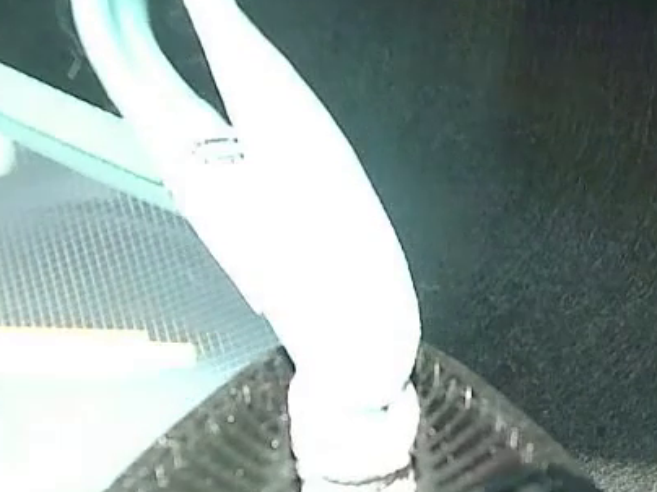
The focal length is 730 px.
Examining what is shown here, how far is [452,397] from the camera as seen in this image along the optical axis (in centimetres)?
11.1

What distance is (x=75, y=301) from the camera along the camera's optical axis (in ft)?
0.63

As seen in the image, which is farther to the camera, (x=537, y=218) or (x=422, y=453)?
(x=537, y=218)

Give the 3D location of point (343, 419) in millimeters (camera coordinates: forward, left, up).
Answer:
(104, -2, -25)

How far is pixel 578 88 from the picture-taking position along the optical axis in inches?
8.39

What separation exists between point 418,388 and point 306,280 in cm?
2.8

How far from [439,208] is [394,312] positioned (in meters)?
0.11

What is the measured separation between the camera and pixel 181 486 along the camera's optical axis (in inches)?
3.67

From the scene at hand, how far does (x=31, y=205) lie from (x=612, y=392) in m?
0.17

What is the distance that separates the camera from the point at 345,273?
100 mm

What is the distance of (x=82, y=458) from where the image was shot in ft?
0.63

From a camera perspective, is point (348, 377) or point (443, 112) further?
point (443, 112)

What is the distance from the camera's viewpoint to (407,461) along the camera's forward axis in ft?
0.35

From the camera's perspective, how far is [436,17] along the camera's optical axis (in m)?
0.21

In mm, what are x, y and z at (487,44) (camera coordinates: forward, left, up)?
(213, -47, 60)

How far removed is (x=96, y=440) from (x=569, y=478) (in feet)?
0.44

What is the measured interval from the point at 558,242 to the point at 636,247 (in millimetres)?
25

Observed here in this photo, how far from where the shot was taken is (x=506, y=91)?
0.21m

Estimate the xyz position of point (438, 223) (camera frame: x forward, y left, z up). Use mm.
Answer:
(210, -32, 7)

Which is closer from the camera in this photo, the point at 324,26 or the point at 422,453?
the point at 422,453
